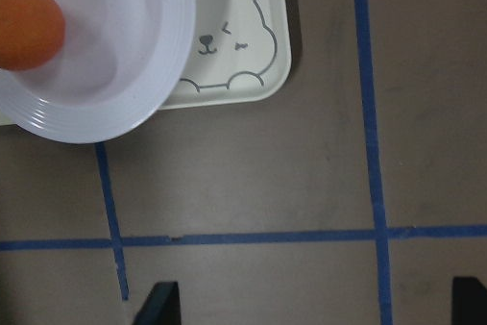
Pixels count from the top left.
(1) lateral delta fingertips to the orange
[millimetres] A rough figure will do.
Solution: My estimate is 201 millimeters left.
(2) What's the depth to the orange? [millimetres] A rough figure will do.
Solution: 321 millimeters.
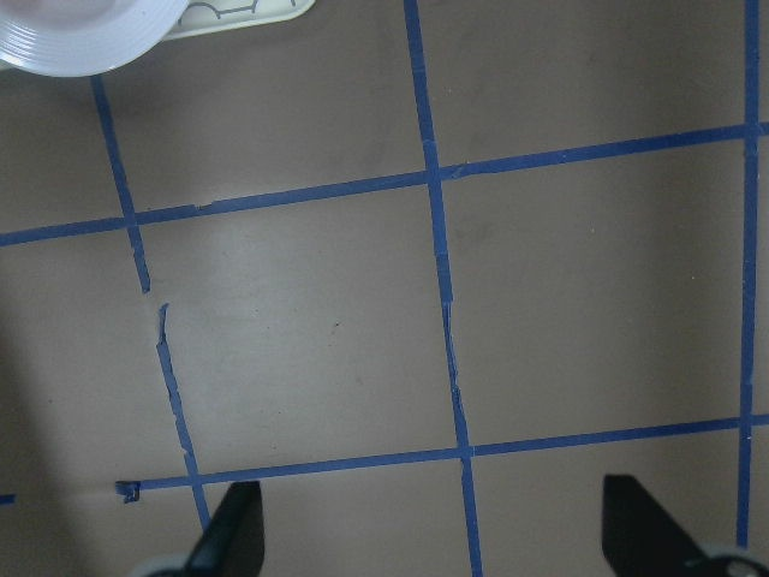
(3) lateral delta fingertips to the white round plate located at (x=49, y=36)
[millimetres] A rough figure will do.
Solution: My estimate is 256 millimeters left.
(4) What's the depth to the white round plate? [millimetres] A rough figure will do.
Solution: 400 millimeters.
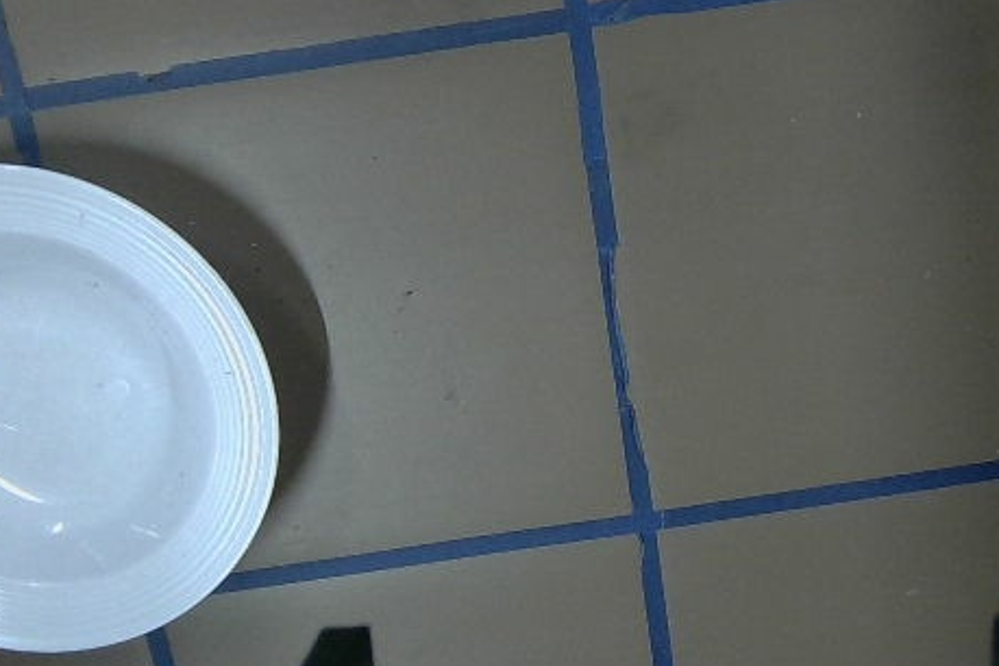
(5) lateral delta fingertips to the white round plate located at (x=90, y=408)
[millimetres] A rough figure will do.
Solution: My estimate is 246 millimeters left.
(6) What's the depth to the white round plate? [millimetres] A rough figure will do.
Solution: 462 millimeters.
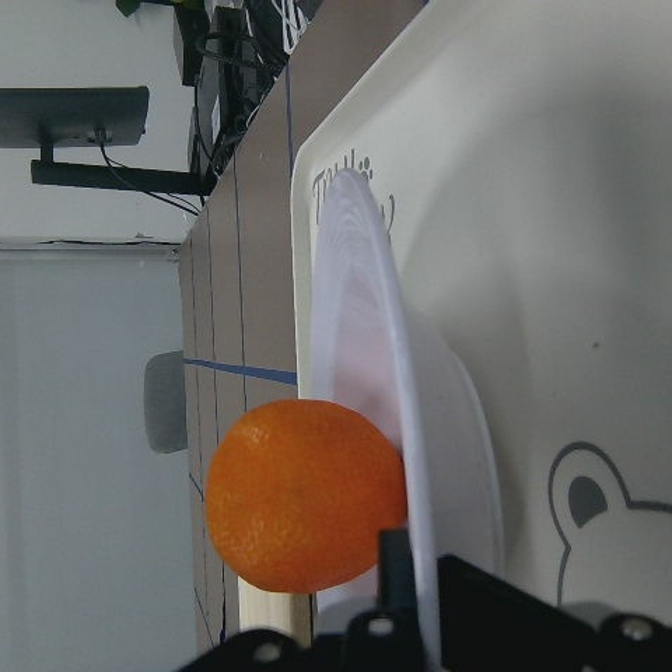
(7) lateral delta fingertips to the orange
[millimetres] A rough figure will do.
Solution: My estimate is 35 millimeters left.
(8) What's the depth to the orange? [millimetres] A rough figure will do.
Solution: 213 millimeters.
